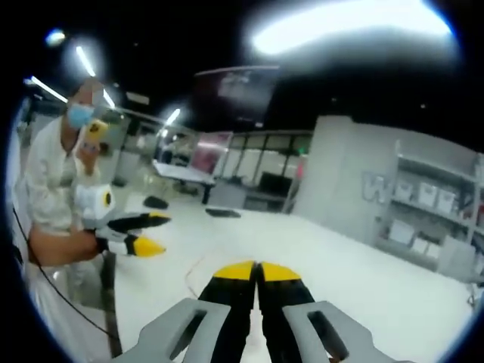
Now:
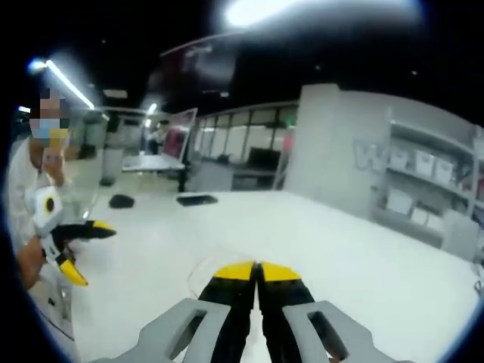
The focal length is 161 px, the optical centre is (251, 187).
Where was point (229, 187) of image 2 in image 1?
[241, 207]
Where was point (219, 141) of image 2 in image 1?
[233, 162]
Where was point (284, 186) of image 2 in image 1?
[293, 212]
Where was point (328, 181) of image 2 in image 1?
[335, 211]
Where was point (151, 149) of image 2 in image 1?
[165, 159]
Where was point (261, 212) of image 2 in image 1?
[277, 229]
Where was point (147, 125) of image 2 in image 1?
[163, 135]
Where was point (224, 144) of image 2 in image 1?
[237, 165]
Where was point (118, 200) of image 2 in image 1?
[150, 200]
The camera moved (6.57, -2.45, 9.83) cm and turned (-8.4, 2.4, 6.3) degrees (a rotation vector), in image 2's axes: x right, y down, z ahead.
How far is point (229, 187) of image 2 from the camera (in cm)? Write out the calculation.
Match in image 1: (241, 207)
Lens distortion: small
Corrected for the turn = (241, 207) rotated by (8.4, -2.4, -6.3) degrees = (235, 185)
Parallax in x = 235 - 229 = 6 px, too small to triangulate
Estimated depth ~ 232.8 cm
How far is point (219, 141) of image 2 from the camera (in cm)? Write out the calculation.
Match in image 1: (233, 162)
Lens distortion: small
Corrected for the turn = (233, 162) rotated by (8.4, -2.4, -6.3) degrees = (221, 140)
Parallax in x = 221 - 219 = 2 px, too small to triangulate
Estimated depth ~ 510.2 cm
